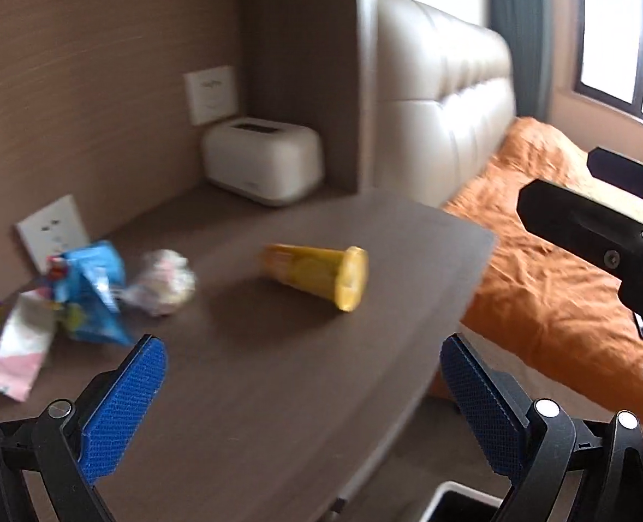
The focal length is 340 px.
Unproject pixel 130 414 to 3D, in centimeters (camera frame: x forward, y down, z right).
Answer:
(7.7, 4.5, -5.4)

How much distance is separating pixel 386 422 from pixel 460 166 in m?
0.806

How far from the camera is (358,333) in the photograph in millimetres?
283

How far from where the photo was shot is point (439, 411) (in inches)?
38.65

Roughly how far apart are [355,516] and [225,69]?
3.511 ft

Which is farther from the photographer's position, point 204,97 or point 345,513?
point 345,513

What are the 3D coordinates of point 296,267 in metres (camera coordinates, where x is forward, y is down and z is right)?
(0.298, 0.006, -0.022)

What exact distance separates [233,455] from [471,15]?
1.895 m

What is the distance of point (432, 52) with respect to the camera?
62.8 centimetres

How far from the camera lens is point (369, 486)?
0.800 metres

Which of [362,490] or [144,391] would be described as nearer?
[144,391]

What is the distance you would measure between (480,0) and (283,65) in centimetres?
172.0

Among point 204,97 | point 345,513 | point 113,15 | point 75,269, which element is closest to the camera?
point 75,269

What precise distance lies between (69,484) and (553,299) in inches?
33.52

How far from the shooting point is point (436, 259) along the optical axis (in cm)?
36.0

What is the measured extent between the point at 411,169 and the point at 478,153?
1.597ft

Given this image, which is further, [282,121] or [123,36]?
[282,121]

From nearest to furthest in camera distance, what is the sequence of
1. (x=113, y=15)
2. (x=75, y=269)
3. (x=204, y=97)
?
(x=75, y=269), (x=113, y=15), (x=204, y=97)

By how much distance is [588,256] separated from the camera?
72 mm

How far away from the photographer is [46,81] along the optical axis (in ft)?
0.823

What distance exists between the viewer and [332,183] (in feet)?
1.607

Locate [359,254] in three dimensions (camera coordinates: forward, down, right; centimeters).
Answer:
(29.2, -0.6, 3.3)

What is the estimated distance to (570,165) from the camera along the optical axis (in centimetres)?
118.7
